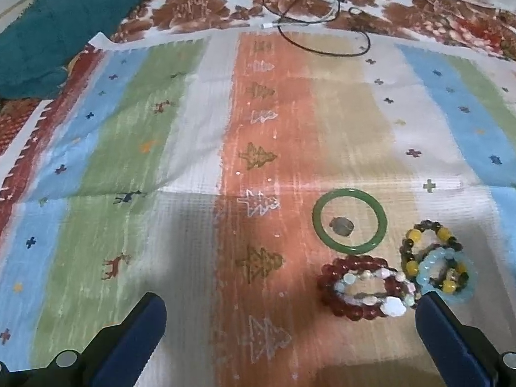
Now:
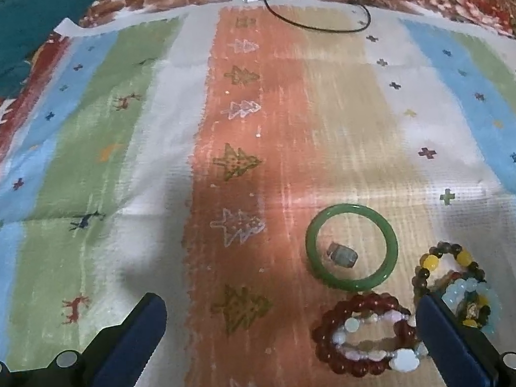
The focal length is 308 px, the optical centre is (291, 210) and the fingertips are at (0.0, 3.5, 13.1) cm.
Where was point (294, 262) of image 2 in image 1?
[303, 230]
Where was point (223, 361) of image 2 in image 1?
[244, 303]
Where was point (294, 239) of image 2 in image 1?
[303, 214]
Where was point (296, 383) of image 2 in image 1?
[303, 322]
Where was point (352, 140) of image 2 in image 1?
[350, 142]
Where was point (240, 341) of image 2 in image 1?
[258, 287]
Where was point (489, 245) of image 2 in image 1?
[467, 225]
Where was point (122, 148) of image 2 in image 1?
[160, 143]
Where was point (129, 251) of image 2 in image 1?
[169, 219]
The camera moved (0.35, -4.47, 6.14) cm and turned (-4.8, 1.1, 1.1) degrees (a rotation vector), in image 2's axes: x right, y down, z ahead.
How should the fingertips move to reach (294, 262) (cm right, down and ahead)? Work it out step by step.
Match in image 1: (303, 230)
Lens distortion: small
Without the rotation = (303, 230) rotated by (4.8, -1.1, -1.1) degrees = (297, 204)
Disparity in y = 204 - 262 = -58 px
Pixels from centre = 204 - 210 = -6 px
Depth = (focal length * move down - pixels from centre * move ahead) / disparity = (308 * (-4.47) - (-6) * 6.14) / (-58) = (-1376.76 - (-36.84)) / (-58) = -1339.92 / (-58) = 23.1 cm
Right of the camera = (x - centre x) * depth / focal length = (294 - 291) * 23.1 / 308 = 0.2 cm
Down from the camera = (y - centre y) * depth / focal length = (262 - 210) * 23.1 / 308 = 3.9 cm
From the fingertips = (right, down, depth) - fingertips = (0.2, 3.9, 23.1) - (0.0, 3.5, 13.1) = (0.2, 0.4, 10.0) cm
Is that point where the fingertips would close? no
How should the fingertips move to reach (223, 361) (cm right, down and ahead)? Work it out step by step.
Match in image 1: (244, 303)
Lens distortion: too large to triangulate
Depth ~ 18.3 cm
Right of the camera ~ -4.5 cm
Down from the camera ~ 10.0 cm
From the fingertips = (right, down, depth) - fingertips = (-4.5, 10.0, 18.3) - (0.0, 3.5, 13.1) = (-4.5, 6.5, 5.2) cm
Is that point where the fingertips would close? no
